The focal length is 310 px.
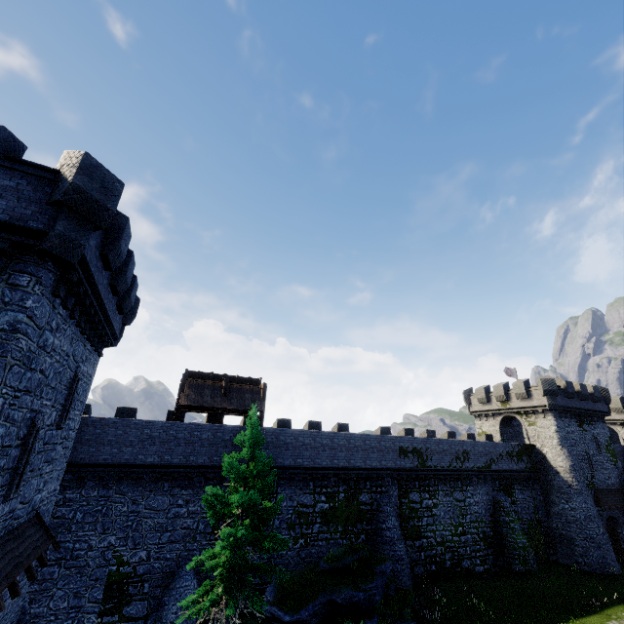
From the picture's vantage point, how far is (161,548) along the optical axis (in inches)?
727

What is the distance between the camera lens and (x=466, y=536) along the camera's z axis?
27.1m

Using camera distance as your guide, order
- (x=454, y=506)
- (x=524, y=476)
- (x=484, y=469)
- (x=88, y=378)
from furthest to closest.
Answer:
(x=524, y=476) > (x=484, y=469) > (x=454, y=506) > (x=88, y=378)

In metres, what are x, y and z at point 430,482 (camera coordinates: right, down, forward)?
(10.38, 14.91, 27.34)

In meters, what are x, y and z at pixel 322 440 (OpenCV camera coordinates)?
(0.80, 9.96, 24.23)

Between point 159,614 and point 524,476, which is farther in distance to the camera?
point 524,476

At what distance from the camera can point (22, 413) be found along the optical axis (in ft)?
29.3

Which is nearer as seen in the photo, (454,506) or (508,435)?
(454,506)

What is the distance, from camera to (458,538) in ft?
87.8

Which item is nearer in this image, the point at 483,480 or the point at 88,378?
the point at 88,378

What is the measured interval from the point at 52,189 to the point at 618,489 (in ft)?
168

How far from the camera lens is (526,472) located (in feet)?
105

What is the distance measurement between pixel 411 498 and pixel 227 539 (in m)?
19.4

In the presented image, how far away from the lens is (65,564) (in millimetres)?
16625

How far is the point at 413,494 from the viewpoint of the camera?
26.4 m

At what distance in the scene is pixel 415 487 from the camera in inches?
1052

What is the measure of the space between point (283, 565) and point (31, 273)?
882 inches

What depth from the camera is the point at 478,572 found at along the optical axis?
26.4m

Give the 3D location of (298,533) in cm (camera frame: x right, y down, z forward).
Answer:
(-92, 1547, 2177)

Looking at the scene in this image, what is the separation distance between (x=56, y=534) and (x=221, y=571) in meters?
10.8

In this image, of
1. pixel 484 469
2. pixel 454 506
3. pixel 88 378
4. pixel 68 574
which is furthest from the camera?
pixel 484 469

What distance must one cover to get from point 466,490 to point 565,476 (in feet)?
35.5

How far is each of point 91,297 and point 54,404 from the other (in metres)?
4.03
